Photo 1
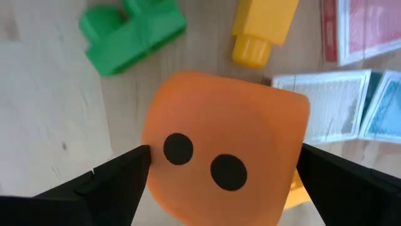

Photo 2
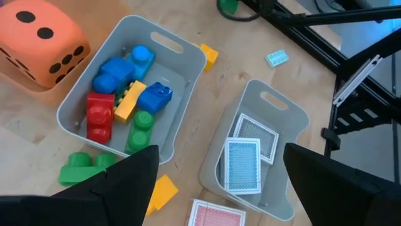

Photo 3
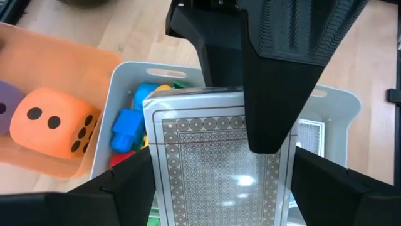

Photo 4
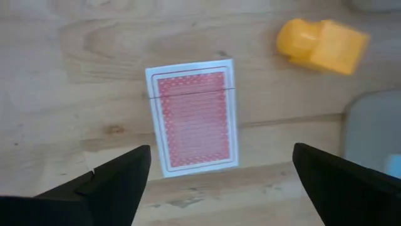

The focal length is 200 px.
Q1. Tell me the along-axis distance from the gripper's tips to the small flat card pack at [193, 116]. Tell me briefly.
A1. 7.7 cm or so.

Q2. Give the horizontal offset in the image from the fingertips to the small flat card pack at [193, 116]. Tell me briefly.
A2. Around 1.8 cm to the left.

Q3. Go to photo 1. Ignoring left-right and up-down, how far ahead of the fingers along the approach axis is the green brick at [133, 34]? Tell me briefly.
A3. Around 2.9 cm forward.

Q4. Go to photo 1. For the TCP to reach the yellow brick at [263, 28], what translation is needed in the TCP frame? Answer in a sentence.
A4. I'd say 2.9 cm to the right, 6.3 cm up and 4.5 cm forward.

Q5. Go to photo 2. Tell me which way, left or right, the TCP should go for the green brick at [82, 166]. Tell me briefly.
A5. Left, judging by the image.

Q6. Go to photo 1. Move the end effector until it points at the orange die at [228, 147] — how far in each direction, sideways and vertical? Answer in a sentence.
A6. It needs 0.2 cm to the right and 1.0 cm up.

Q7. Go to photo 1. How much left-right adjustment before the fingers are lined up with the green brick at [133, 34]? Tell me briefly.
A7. Roughly 5.0 cm to the left.

